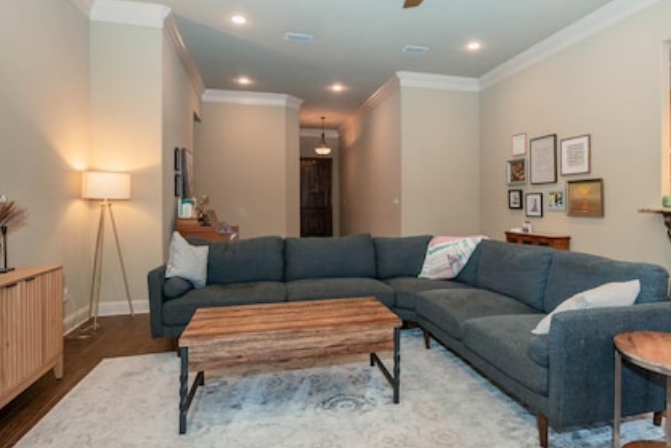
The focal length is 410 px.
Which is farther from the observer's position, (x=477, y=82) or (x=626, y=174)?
(x=477, y=82)

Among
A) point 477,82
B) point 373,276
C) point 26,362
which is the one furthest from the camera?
point 477,82

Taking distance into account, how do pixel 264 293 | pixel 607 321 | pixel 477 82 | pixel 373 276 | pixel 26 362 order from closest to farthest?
pixel 607 321
pixel 26 362
pixel 264 293
pixel 373 276
pixel 477 82

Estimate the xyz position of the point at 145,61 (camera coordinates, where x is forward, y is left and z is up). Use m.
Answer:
(4.47, 1.94, 1.71)

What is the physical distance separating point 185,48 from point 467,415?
522 centimetres

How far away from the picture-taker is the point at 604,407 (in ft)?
6.14

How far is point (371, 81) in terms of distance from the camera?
6.56 metres

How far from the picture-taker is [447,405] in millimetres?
2397

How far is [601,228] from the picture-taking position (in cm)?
408

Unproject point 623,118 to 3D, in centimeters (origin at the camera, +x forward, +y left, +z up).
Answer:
(368, -281, 104)

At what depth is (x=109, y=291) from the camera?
4.62 meters

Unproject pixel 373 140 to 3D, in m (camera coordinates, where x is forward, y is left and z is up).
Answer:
(7.69, -0.75, 1.60)

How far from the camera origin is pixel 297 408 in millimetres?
2479

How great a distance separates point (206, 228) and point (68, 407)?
275cm

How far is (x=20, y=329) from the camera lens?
8.37ft

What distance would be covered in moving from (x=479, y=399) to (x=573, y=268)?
3.31 feet

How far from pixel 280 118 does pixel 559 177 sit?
4.97m

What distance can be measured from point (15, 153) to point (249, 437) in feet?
8.88

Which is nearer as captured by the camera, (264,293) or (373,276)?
(264,293)

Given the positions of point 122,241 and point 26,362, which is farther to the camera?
point 122,241

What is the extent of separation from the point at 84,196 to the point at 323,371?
2837mm

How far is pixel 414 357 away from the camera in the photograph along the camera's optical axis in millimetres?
3158

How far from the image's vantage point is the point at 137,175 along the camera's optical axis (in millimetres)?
4582
